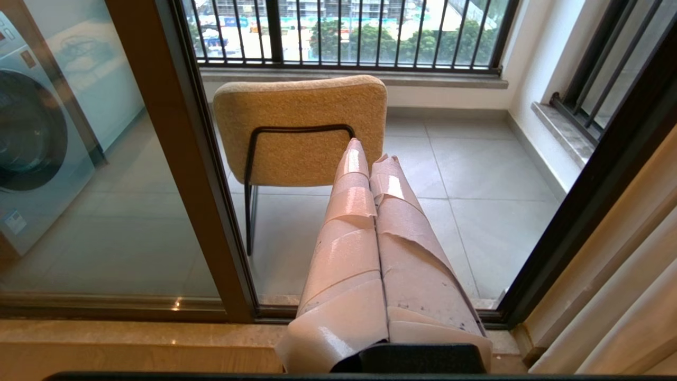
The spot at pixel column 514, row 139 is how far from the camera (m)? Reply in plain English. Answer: The camera sees the spot at pixel column 514, row 139 at a depth of 2.12m.
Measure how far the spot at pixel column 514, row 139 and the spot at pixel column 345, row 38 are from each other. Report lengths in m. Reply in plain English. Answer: The Euclidean distance from the spot at pixel column 514, row 139 to the spot at pixel column 345, row 38 measures 1.22m.
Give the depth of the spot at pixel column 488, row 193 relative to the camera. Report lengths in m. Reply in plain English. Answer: The camera sees the spot at pixel column 488, row 193 at a depth of 1.78m.
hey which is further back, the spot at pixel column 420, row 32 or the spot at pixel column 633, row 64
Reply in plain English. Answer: Checking the spot at pixel column 420, row 32 against the spot at pixel column 633, row 64, the farther from the camera turns out to be the spot at pixel column 420, row 32.
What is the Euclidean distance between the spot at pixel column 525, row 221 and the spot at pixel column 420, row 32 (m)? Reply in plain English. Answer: The direct distance between the spot at pixel column 525, row 221 and the spot at pixel column 420, row 32 works out to 1.27m.
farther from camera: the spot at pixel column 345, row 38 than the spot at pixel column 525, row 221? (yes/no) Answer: Yes.
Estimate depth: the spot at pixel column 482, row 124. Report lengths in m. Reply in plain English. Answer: Along the camera's viewing axis, the spot at pixel column 482, row 124 is 2.23m out.
